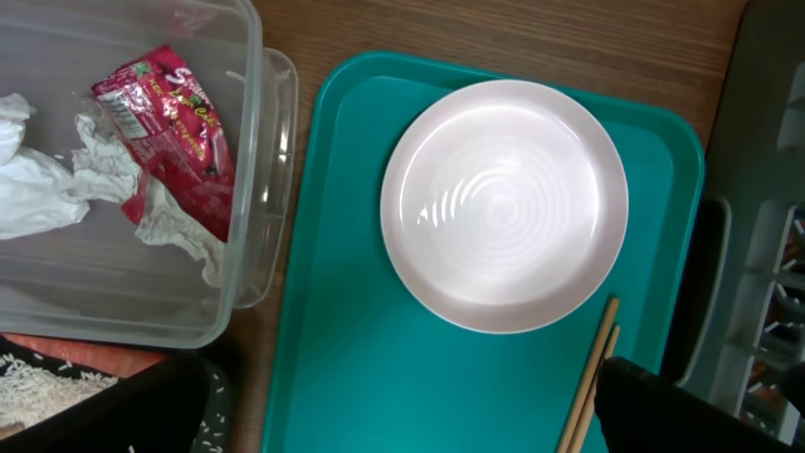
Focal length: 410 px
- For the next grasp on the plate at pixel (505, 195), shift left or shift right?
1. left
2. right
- 2.
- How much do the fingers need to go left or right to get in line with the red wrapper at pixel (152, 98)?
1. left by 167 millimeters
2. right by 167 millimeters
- 1.
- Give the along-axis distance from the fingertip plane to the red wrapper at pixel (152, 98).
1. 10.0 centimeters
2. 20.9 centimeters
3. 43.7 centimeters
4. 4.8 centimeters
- 2.
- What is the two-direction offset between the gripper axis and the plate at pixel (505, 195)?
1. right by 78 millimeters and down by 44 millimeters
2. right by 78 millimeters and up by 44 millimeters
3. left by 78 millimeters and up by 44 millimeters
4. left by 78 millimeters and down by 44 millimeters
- 1.
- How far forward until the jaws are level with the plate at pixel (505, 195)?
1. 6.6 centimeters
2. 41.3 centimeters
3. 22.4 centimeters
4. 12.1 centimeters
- 3.
